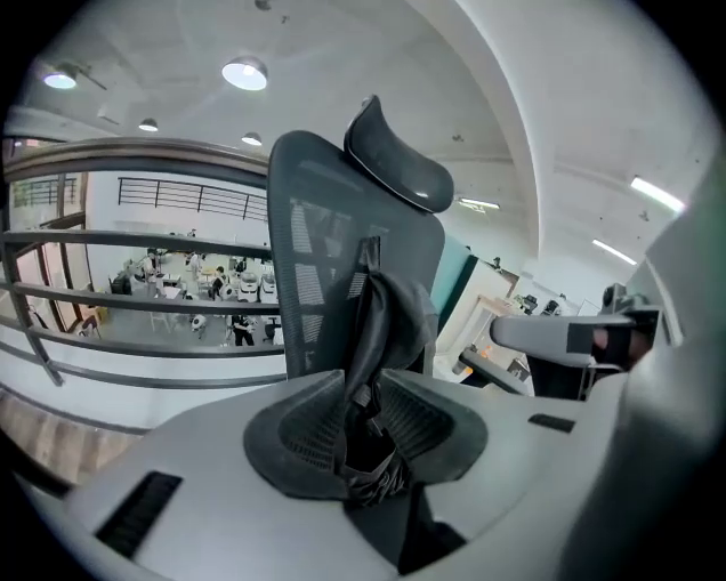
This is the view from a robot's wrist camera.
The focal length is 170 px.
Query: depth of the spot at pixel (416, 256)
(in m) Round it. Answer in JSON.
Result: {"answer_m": 0.45}
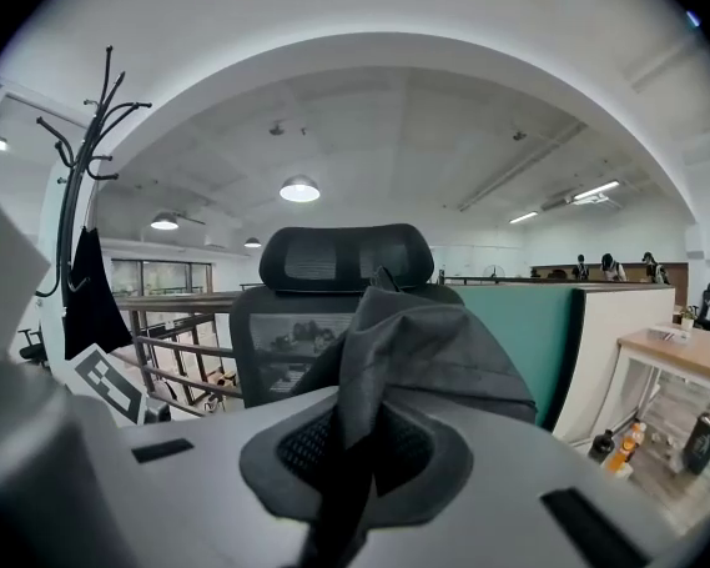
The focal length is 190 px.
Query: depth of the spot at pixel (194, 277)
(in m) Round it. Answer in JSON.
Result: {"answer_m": 4.69}
